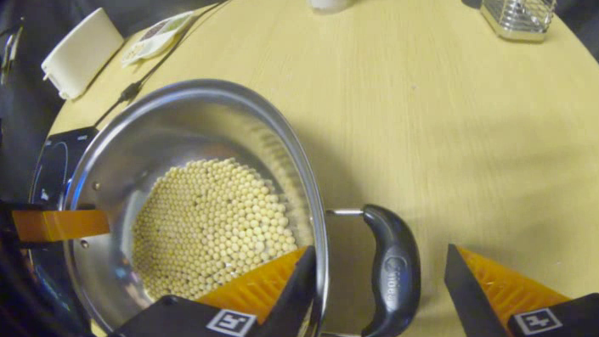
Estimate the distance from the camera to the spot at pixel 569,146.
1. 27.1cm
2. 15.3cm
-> 2.
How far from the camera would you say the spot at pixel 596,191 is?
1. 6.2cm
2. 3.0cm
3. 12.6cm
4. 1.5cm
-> 3.
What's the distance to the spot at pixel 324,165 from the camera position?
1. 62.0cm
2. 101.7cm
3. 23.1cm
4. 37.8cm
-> 3.
